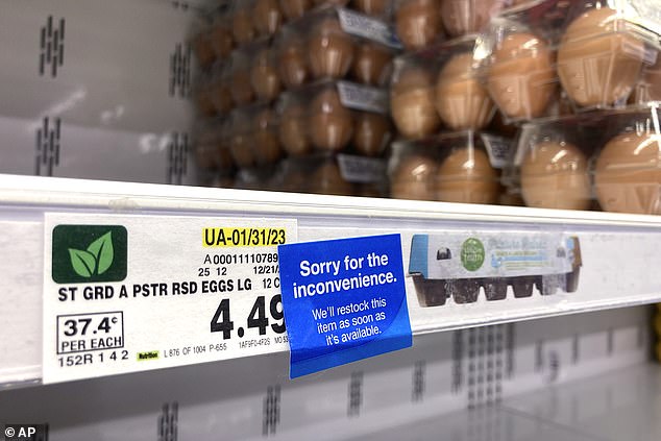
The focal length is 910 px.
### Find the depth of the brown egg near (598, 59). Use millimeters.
451 millimeters.

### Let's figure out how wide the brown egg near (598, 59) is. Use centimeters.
4.2 centimeters

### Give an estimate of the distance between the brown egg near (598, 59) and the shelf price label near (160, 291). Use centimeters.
Around 27.4 centimeters, point to point.

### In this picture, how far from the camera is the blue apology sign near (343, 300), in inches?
It's roughly 11.9 inches from the lens.

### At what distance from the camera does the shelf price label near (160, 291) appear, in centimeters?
Depth: 27.4 centimeters.

